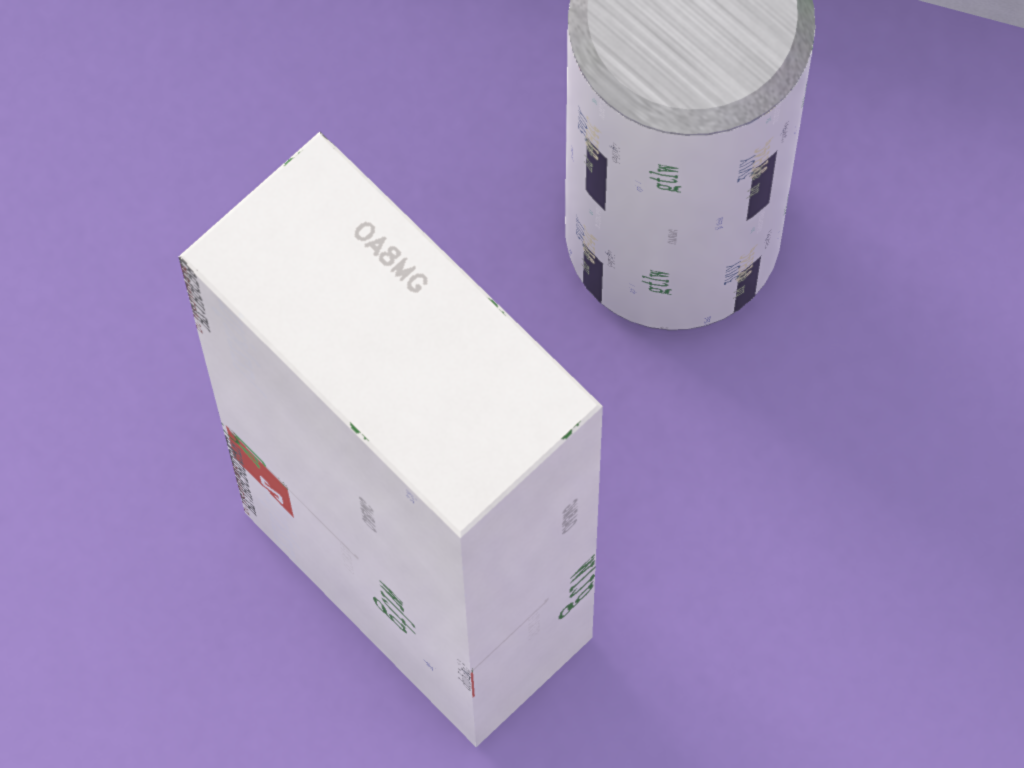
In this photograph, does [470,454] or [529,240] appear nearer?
[470,454]

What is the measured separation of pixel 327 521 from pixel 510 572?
0.063 meters

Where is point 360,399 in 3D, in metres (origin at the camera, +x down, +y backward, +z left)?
(0.003, -0.745, 0.029)

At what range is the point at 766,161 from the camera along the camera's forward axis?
2.774ft

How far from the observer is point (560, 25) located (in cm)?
96.3

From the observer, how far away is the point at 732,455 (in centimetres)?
92.7

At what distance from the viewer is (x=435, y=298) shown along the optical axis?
751 millimetres

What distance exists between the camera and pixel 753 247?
896 mm

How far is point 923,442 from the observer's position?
92.8 cm

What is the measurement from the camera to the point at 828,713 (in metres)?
0.906

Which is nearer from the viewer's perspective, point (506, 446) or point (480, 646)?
point (506, 446)

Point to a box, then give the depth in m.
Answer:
[401,436], 0.742 m

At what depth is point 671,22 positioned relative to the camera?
2.682 feet

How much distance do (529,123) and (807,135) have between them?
6.9 centimetres

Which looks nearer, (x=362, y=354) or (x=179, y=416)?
(x=362, y=354)

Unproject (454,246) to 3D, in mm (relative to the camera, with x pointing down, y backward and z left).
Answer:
(-34, -945, 14)

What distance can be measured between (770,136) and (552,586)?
0.109m

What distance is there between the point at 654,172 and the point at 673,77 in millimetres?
31
